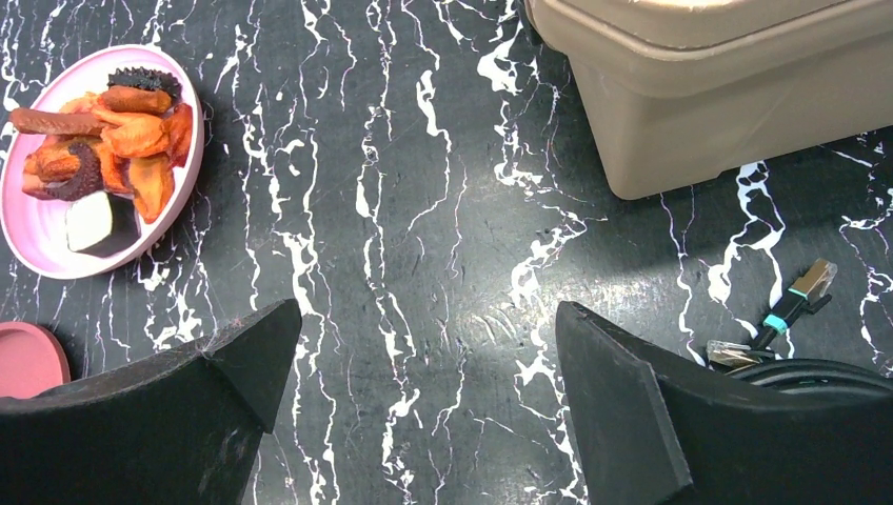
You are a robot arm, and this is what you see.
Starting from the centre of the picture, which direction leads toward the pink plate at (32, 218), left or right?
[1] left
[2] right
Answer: 1
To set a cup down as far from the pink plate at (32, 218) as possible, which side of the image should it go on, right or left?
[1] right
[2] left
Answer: 1
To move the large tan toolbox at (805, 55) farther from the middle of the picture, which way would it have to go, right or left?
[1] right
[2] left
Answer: 1
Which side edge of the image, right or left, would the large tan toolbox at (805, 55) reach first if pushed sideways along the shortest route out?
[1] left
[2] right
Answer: 2
